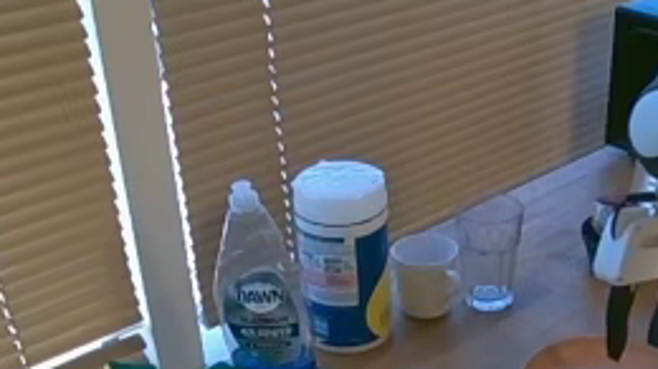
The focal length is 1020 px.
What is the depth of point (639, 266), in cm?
107.7
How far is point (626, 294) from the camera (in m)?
1.091
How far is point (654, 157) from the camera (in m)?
0.946
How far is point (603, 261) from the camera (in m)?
1.060
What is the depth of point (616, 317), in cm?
111.0
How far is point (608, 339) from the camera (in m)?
1.128
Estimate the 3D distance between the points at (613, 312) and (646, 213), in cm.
11.8
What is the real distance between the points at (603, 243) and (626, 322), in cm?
10.3
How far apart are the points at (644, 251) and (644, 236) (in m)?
0.017
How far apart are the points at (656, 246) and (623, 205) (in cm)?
7.2
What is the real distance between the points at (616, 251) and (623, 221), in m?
0.032
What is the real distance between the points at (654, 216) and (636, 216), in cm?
3.0
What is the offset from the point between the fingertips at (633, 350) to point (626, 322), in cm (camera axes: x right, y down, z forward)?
-2.0, -3.4, -5.6
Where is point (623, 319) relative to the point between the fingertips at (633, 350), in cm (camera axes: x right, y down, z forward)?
-2.4, -3.7, -6.1
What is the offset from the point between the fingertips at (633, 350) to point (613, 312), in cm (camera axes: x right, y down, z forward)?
-3.3, -4.5, -5.4
